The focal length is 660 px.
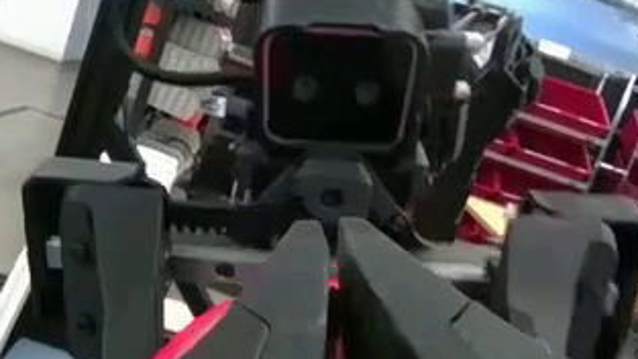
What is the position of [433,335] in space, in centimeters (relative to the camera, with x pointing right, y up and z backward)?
(1.1, -1.6, -6.9)

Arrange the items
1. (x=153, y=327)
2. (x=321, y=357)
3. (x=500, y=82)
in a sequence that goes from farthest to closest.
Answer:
(x=500, y=82), (x=153, y=327), (x=321, y=357)

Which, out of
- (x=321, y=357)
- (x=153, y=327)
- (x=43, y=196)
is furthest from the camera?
(x=43, y=196)

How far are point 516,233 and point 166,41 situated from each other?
2416mm

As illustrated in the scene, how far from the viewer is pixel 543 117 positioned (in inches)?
167.02

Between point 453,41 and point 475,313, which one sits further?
point 453,41

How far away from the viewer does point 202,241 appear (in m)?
0.203

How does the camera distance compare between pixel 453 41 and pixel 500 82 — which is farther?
pixel 500 82

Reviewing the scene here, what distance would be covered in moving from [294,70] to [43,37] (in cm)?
578.8

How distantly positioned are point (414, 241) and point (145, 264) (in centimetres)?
8.6

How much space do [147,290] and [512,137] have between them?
4.276m

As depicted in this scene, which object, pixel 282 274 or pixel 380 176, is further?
pixel 380 176

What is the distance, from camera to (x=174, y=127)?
9.387ft

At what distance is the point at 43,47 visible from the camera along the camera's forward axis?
5.375 metres

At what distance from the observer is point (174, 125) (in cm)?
286.1

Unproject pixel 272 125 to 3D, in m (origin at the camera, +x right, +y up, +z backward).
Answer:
(-0.015, 0.017, -0.203)

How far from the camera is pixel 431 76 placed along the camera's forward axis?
0.206m

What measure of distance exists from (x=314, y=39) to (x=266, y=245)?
66 mm

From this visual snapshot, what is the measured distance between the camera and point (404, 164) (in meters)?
0.209

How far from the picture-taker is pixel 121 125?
59.8 centimetres

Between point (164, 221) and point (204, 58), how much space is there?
252.0 cm

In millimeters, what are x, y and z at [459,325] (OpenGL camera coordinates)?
(14, -15, -71)

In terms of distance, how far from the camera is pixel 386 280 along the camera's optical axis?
0.082m
